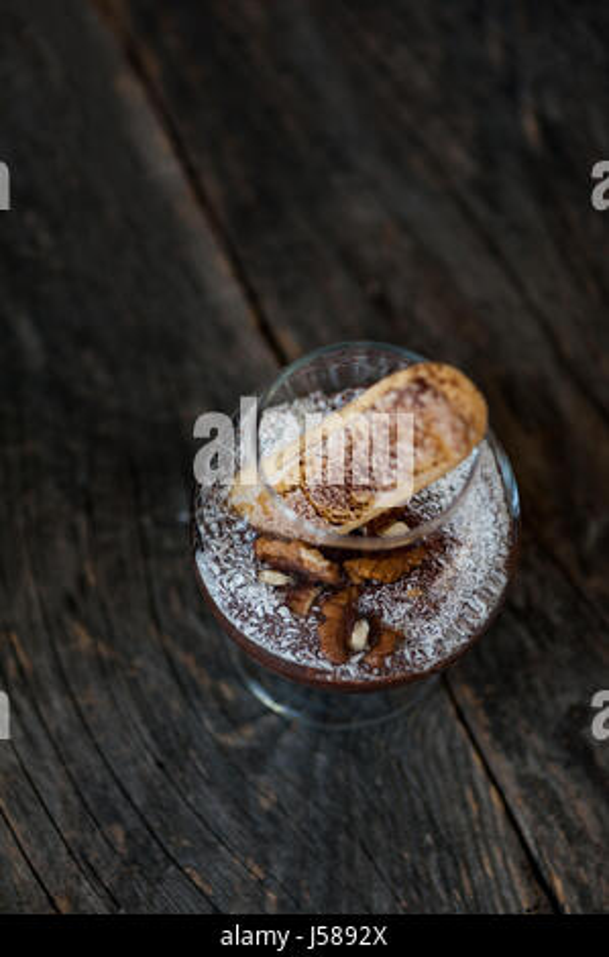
Prompt: What's the length of the vector from the dessert glass at pixel (412,603) to the chocolate dessert at pixel (373,550)?
Response: about 0.8 inches

Prompt: I'm checking: the walnut piece at pixel (296,558) further than 10 inches from the camera?
Response: yes

Prompt: I'd like the distance from the camera to the chocolate dessert at pixel (373,550).
Response: about 16.9 inches

Prompt: Which of pixel (536,249) and the dessert glass at pixel (412,603) is at the front, depth-wise?
Response: the dessert glass at pixel (412,603)

Prompt: Camera-to-glass rim at pixel (328,532) range?
Response: about 16.4 inches

